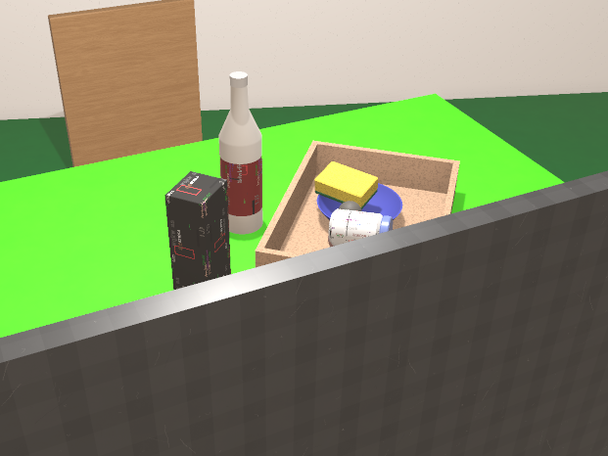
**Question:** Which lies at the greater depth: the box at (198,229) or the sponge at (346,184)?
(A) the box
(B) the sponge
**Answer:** B

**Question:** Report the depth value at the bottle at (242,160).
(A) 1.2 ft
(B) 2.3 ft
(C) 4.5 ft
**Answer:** C

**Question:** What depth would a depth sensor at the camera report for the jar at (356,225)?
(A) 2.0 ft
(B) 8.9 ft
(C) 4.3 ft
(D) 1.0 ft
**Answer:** C

